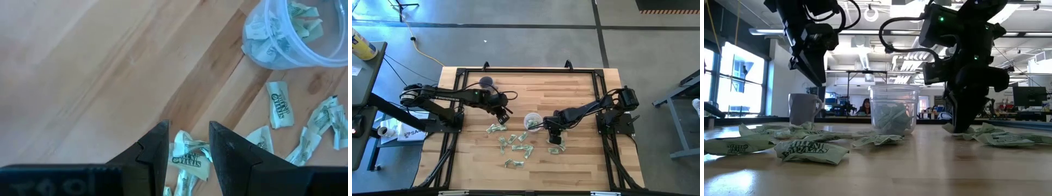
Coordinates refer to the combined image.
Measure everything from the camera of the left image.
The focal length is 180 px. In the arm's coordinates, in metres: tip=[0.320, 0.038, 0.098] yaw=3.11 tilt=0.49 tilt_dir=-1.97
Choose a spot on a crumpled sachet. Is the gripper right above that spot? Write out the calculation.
Crumpled sachet: pixel (187, 155)
Spot straight below the gripper: (168, 124)
Error right in the picture ~ 0.022 m
Error up in the picture ~ -0.035 m
Picture right, in the arm's axes = (cos(yaw), sin(yaw)) = (cos(3.11), sin(3.11)) = (-1.000, 0.032)
Picture up, in the arm's axes = (-sin(yaw), cos(yaw)) = (-0.032, -1.000)
Move = error right * picture right + error up * picture up = 0.022 * (-1.000, 0.032) + (-0.035) * (-0.032, -1.000) = (-0.021, 0.036) m
Goal = tip + move = (0.320, 0.038) + (-0.021, 0.036) = (0.299, 0.074) m
Distance to move = sqrt((-0.021)**2 + 0.036**2) = 0.042 m
Lined up (within 0.02 m)? 0.042 >= 0.02, so no
